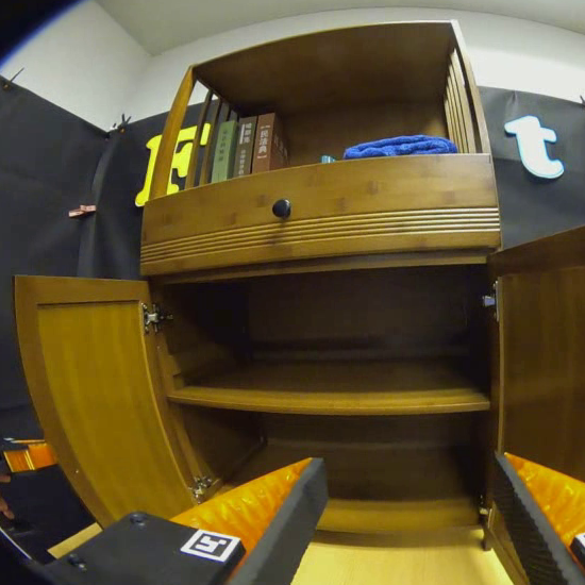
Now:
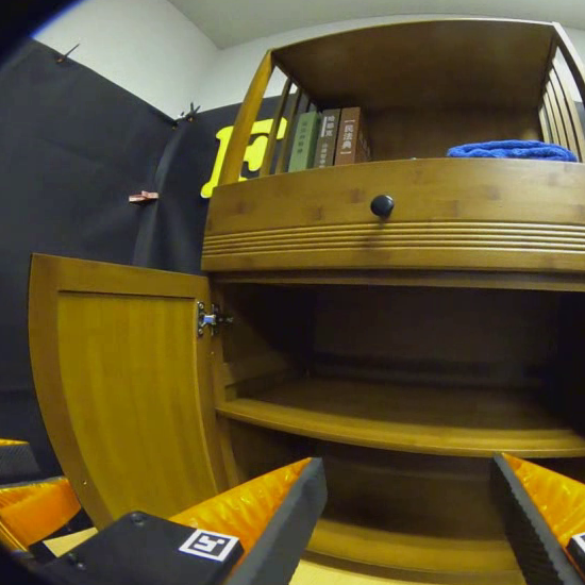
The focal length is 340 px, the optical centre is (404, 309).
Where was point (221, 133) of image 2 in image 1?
[151, 142]
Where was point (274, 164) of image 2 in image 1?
[200, 169]
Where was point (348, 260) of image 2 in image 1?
[259, 255]
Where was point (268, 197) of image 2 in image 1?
[190, 207]
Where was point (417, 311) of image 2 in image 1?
[338, 294]
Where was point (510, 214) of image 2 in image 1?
[388, 204]
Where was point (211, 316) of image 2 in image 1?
[153, 315]
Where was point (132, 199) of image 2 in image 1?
[72, 214]
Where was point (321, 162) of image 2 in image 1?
[241, 167]
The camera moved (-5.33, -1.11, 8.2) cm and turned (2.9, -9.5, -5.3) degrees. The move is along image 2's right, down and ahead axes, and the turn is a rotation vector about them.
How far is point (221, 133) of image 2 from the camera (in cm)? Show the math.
Same point in image 1: (151, 142)
Lens distortion: too large to triangulate
Estimated depth ≈ 90.2 cm
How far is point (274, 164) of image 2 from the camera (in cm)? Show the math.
Same point in image 1: (200, 169)
Lens distortion: too large to triangulate
Estimated depth ≈ 63.1 cm
